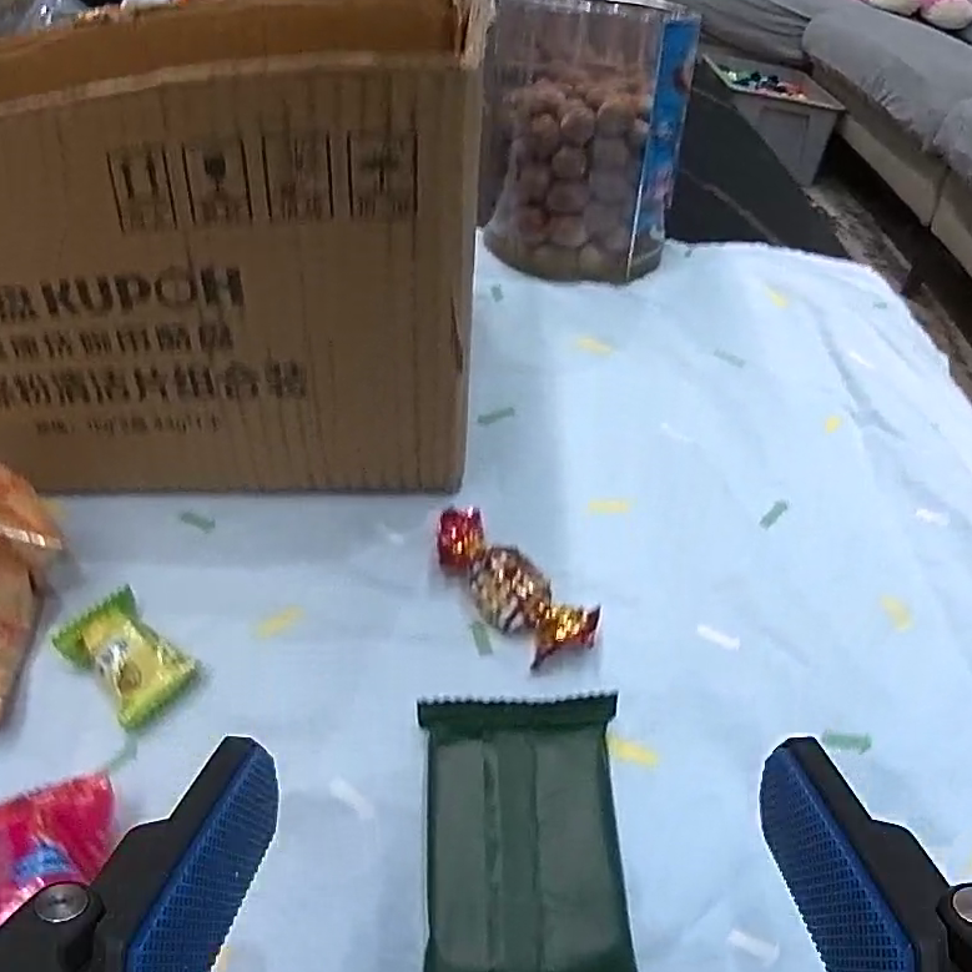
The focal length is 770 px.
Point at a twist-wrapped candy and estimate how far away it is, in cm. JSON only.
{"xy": [510, 595], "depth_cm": 22.4}
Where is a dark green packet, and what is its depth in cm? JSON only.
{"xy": [524, 887], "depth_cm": 17.1}
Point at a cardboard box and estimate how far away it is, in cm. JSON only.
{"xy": [179, 246], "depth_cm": 18.3}
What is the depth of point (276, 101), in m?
0.156
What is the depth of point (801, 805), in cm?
9.2
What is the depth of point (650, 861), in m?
0.184
